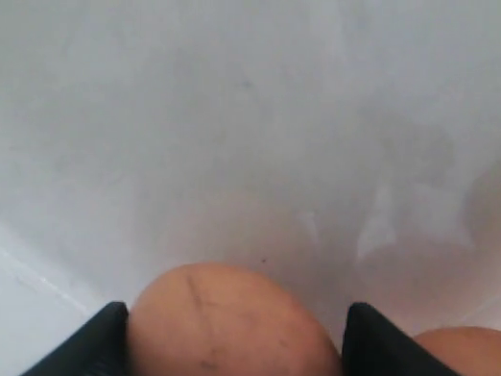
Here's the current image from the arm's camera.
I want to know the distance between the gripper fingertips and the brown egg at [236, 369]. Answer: 0.8 inches
